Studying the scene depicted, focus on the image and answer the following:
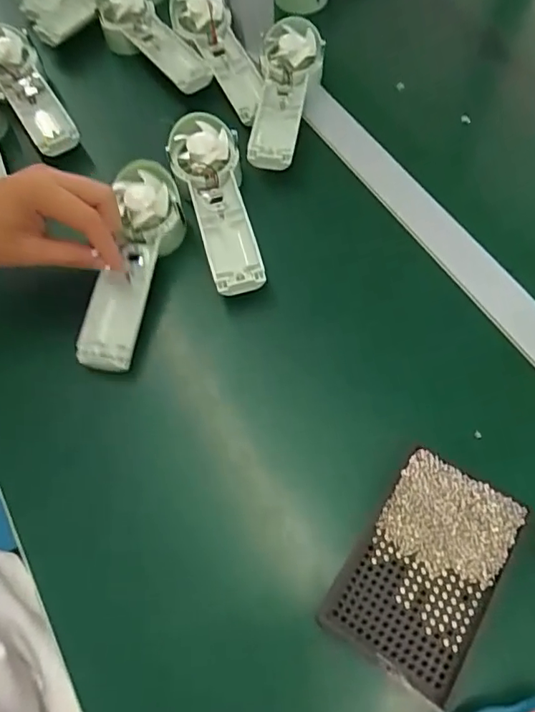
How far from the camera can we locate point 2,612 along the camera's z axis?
1.515ft

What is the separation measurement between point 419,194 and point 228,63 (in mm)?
249

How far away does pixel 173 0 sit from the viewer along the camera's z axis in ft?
1.922

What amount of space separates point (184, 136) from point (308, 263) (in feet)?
0.648

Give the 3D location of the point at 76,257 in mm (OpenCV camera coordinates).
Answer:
(-149, -77, 416)

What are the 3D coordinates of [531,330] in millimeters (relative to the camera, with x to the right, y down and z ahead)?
(218, -21, 436)

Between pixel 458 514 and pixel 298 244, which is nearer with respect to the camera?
pixel 458 514

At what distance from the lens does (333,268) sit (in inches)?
23.50

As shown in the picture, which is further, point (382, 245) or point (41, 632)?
point (382, 245)

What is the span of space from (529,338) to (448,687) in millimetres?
265

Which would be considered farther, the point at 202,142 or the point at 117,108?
the point at 117,108

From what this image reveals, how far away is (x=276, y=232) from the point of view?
591mm

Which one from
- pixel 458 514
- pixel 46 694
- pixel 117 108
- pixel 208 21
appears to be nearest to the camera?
pixel 458 514

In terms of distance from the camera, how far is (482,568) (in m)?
0.341

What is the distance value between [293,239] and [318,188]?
67mm

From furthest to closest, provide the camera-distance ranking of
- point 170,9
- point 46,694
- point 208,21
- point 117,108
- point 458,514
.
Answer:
point 117,108
point 170,9
point 208,21
point 46,694
point 458,514

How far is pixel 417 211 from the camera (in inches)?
22.45

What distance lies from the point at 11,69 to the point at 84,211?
0.278 meters

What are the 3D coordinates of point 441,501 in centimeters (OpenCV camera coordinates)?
(11.6, 9.7, 35.3)

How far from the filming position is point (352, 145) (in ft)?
1.840

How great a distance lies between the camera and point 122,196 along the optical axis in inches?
17.91

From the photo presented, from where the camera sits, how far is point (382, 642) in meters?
0.332

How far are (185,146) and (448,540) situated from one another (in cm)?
38.8
